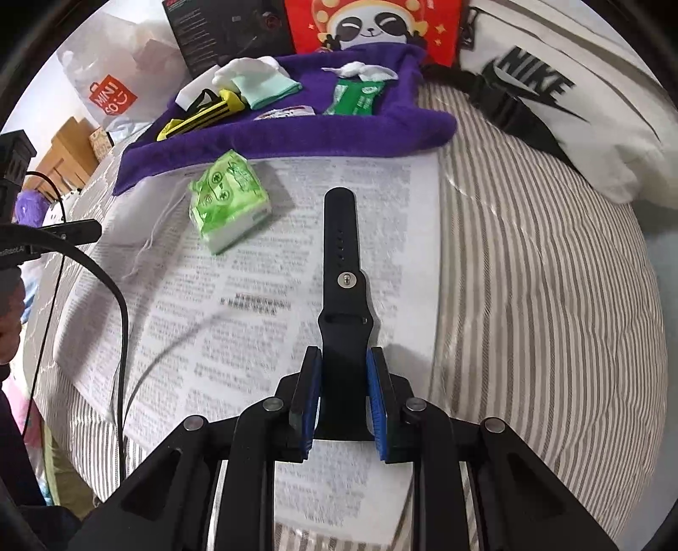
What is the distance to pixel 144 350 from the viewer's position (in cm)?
14.3

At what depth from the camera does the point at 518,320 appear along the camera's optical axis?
0.425 feet

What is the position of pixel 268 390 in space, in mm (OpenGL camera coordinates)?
(-40, -54, -126)

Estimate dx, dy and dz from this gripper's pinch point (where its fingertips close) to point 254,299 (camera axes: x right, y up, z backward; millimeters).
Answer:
(-55, 30, -22)

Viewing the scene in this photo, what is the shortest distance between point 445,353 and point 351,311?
0.06 metres

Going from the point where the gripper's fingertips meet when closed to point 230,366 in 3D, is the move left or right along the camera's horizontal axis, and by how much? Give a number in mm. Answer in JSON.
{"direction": "left", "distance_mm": 66}

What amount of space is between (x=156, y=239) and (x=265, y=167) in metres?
0.12

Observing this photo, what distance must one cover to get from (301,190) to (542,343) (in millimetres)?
193

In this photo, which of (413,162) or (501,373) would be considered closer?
(501,373)

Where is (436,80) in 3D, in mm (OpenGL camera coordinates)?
(123, 277, -251)

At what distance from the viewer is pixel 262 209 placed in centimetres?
16.3

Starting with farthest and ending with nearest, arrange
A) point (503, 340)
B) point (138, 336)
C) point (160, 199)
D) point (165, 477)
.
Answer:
1. point (160, 199)
2. point (138, 336)
3. point (503, 340)
4. point (165, 477)

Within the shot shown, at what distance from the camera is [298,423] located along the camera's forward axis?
72 mm

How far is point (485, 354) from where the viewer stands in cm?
12.4

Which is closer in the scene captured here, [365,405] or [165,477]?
[165,477]

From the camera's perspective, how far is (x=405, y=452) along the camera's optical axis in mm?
66

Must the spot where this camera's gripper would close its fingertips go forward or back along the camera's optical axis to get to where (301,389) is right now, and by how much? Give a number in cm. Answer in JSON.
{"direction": "back", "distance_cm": 4.3}

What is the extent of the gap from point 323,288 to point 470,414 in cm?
10.4

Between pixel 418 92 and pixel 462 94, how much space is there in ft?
0.22

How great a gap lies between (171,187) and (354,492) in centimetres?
29.4

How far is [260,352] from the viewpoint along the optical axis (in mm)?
136

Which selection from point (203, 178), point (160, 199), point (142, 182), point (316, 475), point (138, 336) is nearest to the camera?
point (316, 475)

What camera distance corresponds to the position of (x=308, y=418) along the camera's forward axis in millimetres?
75

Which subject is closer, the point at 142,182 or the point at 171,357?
the point at 171,357

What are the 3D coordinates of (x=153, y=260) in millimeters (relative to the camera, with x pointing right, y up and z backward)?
(-160, 23, -175)

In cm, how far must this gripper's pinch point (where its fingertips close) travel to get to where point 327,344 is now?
1.3

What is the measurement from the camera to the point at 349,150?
7.36 inches
